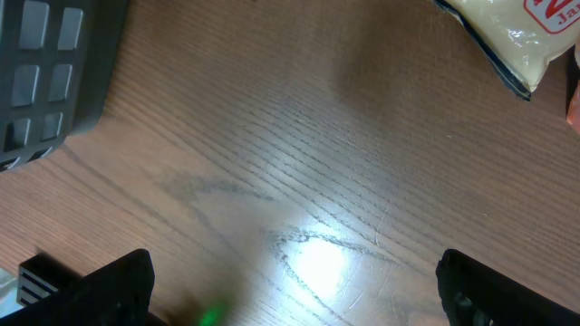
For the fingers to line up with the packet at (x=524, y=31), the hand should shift 105mm right.
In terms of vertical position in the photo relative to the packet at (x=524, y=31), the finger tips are further down.
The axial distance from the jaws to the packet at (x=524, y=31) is 74mm.
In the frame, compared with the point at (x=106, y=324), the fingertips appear higher.
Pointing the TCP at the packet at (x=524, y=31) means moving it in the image up.
